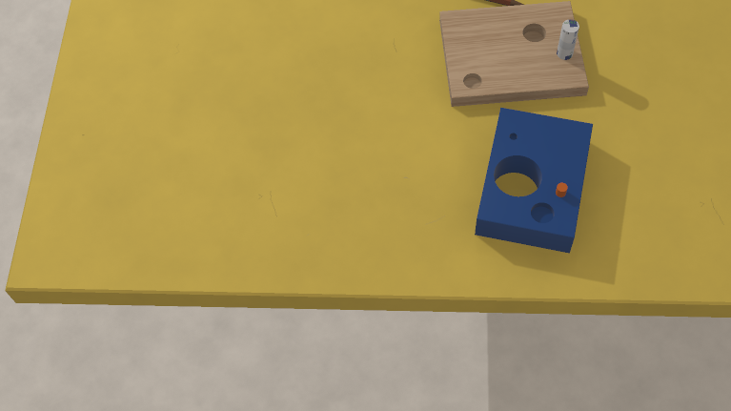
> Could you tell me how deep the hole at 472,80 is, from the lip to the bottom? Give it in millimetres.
7
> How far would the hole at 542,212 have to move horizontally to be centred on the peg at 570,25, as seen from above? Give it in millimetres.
179
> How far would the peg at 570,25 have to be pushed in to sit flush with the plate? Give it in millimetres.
40
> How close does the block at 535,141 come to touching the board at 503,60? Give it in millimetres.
24
